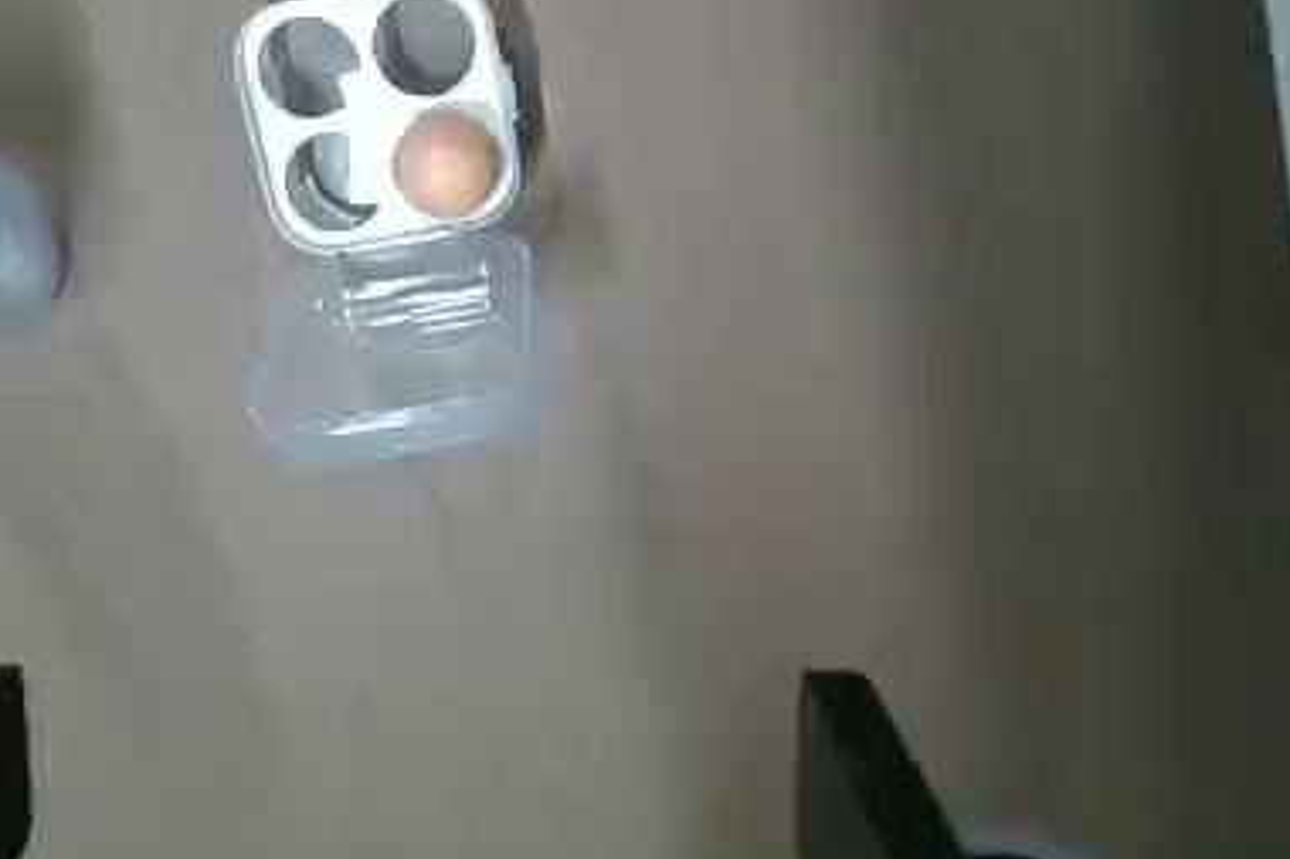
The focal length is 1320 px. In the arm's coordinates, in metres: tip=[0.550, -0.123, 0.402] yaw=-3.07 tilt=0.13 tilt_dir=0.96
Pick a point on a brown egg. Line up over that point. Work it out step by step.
Brown egg: at (443, 157)
Going straight down, the gripper lands at: (569, 163)
Error right in the picture ≈ -0.045 m
Error up in the picture ≈ 0.010 m
Picture right, in the arm's axes = (cos(yaw), sin(yaw)) = (cos(-3.07), sin(-3.07)) = (-0.997, -0.072)
Picture up, in the arm's axes = (-sin(yaw), cos(yaw)) = (0.072, -0.997)
Move = error right × picture right + error up × picture up = -0.045 × (-0.997, -0.072) + 0.010 × (0.072, -0.997) = (0.046, -0.007) m
Target = tip + move = (0.550, -0.123) + (0.046, -0.007) = (0.596, -0.130) m
Length of the move = √(0.046² + (-0.007)²) = 0.047 m
Already lined up (within 0.02 m)? 0.047 ≥ 0.02, so no
